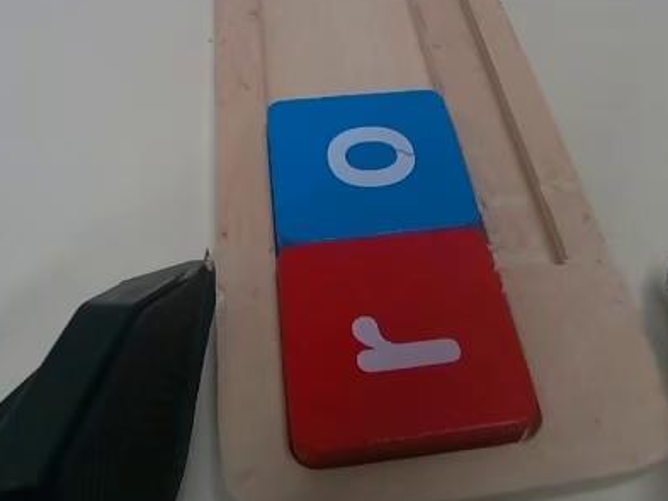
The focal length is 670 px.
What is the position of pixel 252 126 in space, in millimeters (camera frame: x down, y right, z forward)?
(-22, -14, 121)

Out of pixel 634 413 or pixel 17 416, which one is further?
pixel 634 413

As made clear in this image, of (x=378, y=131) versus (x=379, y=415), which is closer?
(x=379, y=415)

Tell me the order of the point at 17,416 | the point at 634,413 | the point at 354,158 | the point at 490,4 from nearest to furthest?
the point at 17,416, the point at 634,413, the point at 354,158, the point at 490,4

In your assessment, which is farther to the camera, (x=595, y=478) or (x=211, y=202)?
(x=211, y=202)

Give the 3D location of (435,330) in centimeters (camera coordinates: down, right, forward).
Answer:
(1.1, 1.4, 9.0)

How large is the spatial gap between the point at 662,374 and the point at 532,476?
0.029 m

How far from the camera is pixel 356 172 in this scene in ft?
0.354

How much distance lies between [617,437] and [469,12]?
0.094 metres

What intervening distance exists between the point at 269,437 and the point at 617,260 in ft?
0.206

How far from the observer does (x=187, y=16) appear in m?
0.150

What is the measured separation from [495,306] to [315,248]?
0.089 ft

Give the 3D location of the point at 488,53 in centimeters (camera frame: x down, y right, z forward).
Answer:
(-4.0, 3.1, 13.2)

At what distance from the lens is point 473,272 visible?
0.096 m

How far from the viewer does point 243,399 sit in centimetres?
9.1

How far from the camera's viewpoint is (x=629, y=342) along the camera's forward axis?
0.093m

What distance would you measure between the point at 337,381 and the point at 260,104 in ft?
0.196

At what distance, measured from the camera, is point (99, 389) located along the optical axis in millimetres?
69

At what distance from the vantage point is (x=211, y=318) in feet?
0.334

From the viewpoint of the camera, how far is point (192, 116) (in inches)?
5.21

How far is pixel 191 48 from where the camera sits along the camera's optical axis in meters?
0.144

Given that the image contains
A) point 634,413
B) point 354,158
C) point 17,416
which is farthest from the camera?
point 354,158
